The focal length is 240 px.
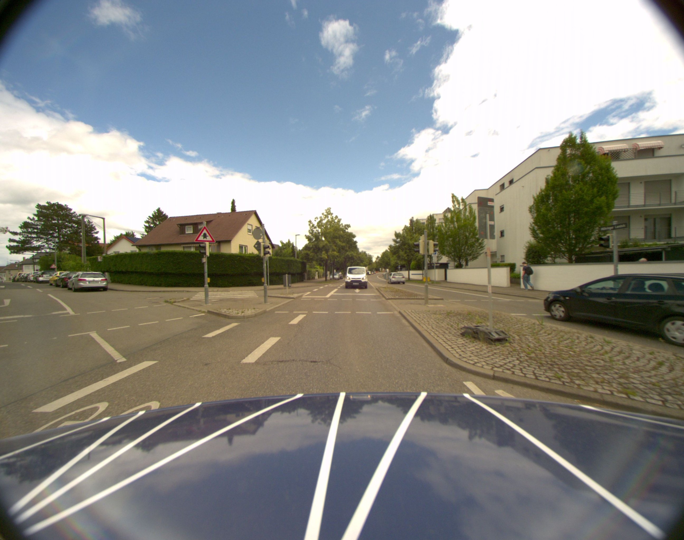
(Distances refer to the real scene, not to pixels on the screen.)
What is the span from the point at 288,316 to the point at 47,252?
82.8 m

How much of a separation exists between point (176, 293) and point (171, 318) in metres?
10.7

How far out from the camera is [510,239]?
2581 cm

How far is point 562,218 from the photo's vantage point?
49.8 feet

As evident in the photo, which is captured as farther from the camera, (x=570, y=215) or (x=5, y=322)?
(x=570, y=215)

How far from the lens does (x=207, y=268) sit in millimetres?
20016

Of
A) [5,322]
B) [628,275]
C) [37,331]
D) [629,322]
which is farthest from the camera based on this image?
[628,275]

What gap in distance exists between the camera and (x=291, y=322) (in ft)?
26.0

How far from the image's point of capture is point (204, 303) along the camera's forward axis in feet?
40.4

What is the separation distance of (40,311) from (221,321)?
31.0 feet

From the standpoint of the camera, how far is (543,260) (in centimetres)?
1877

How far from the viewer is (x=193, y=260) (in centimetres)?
1963

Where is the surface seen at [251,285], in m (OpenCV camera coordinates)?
(-8.51, 1.15, 22.24)

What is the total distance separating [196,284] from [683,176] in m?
40.7

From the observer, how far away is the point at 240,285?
70.9 feet

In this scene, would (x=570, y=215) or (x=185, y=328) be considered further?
(x=570, y=215)

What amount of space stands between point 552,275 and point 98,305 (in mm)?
24985

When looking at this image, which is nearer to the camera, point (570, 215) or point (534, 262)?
point (570, 215)

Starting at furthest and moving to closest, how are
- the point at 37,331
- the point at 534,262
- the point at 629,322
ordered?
the point at 534,262 → the point at 37,331 → the point at 629,322

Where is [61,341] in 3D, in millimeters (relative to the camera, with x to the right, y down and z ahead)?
(-7169, 1752, 6107)

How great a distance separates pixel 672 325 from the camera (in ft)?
15.2

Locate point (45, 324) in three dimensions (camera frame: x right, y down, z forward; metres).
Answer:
(-9.94, 1.74, 8.03)

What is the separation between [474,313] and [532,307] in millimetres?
3685
